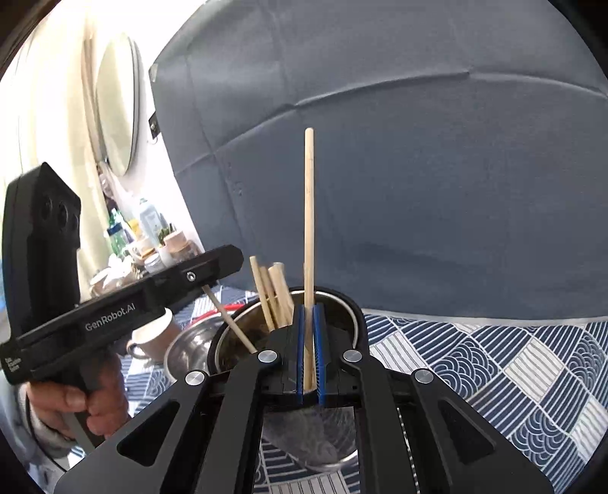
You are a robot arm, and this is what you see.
[INFO] sensor-to-point at (387, 105) distance (cm): 19.5
[INFO] direct distance the point at (143, 361)–the point at (387, 105) (cm): 58.3
[INFO] camera proximity the point at (380, 121) vs the point at (171, 189): point at (380, 121)
[INFO] lens-to-point at (252, 100) distance (cm): 27.0
[INFO] the point at (448, 289) distance from lens (cm): 26.2
